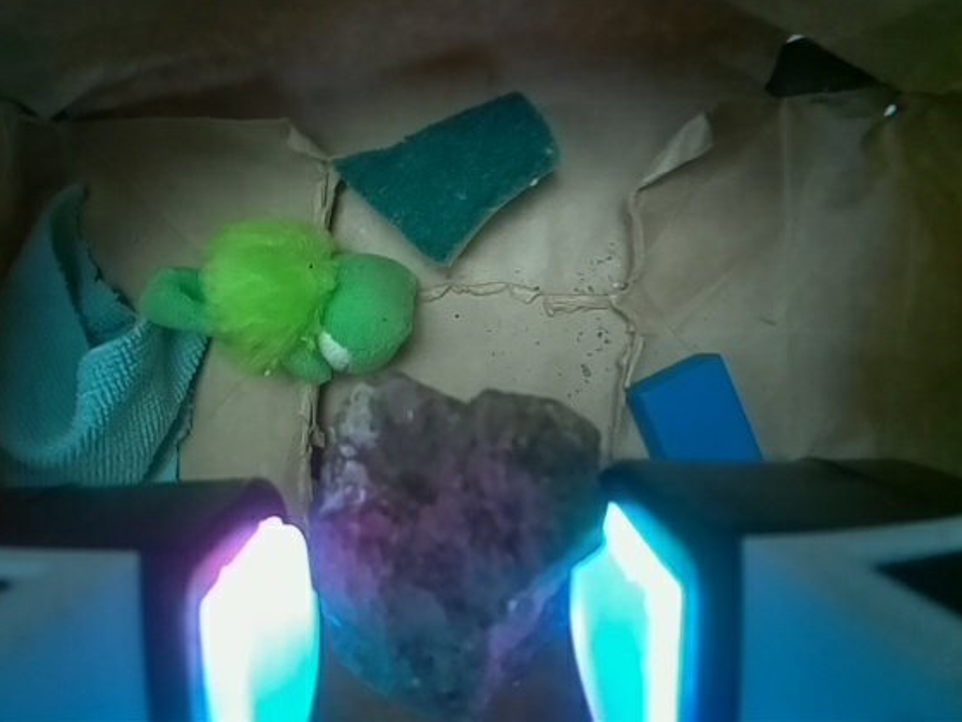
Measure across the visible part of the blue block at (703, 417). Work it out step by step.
Physical size ≈ 3.0 cm
Edge pixels: (646, 441), (739, 403)
Apparent size = √((739 - 646)² + (441 - 403)²) = 100 px
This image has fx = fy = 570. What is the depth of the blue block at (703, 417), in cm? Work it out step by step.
Distance = focal length · physical size / apparent size = 570 · 3.0 / 100 = 17.1 cm
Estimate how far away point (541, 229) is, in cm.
18.4
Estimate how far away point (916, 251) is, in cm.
14.5
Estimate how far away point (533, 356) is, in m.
0.184
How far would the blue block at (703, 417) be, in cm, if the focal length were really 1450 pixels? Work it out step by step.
Distance = focal length · physical size / apparent size = 1450 · 3.0 / 100 = 43.5 cm
